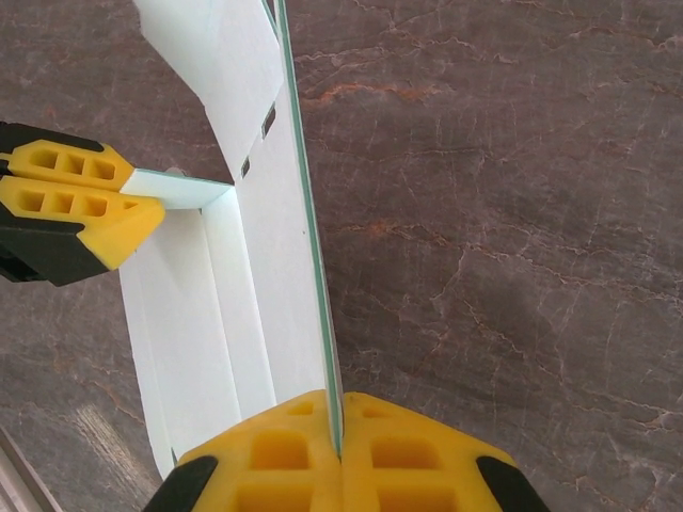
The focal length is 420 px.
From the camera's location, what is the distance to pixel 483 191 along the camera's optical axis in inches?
10.74

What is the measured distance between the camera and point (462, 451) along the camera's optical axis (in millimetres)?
65

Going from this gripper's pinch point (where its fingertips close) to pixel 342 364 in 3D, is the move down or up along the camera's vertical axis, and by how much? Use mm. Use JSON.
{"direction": "down", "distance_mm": 43}

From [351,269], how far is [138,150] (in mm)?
237

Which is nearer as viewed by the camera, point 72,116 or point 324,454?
point 324,454

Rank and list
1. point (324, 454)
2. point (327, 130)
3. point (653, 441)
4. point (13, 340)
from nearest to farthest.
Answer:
point (324, 454) < point (653, 441) < point (327, 130) < point (13, 340)

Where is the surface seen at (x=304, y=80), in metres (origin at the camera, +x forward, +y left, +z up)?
(0.329, 0.033, 0.136)

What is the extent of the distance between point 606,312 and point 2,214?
0.305m

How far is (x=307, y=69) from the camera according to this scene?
32.9 cm

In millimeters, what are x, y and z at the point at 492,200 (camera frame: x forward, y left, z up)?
(270, -95, 34)

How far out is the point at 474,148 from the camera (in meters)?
0.278

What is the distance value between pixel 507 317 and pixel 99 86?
0.427m

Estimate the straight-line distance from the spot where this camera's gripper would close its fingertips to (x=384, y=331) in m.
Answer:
0.194

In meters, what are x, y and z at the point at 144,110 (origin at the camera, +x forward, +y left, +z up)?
(0.384, 0.187, 0.132)

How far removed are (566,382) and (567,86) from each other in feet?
0.601

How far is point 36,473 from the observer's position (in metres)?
0.378

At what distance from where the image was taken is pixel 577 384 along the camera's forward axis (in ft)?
0.795

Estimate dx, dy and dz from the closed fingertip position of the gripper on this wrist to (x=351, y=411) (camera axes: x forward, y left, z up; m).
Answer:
(-0.014, -0.001, 0.005)

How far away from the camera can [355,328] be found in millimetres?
292

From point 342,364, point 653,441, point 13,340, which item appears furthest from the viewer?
point 13,340

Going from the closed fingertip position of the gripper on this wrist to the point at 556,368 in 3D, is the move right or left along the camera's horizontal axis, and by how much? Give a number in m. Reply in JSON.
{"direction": "right", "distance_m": 0.125}

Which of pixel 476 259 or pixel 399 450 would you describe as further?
pixel 476 259

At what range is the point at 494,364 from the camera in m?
0.259

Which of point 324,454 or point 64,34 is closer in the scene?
point 324,454

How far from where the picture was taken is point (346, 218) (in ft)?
0.996

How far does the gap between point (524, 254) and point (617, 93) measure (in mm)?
113

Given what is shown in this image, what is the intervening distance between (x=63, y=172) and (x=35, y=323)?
29.3cm
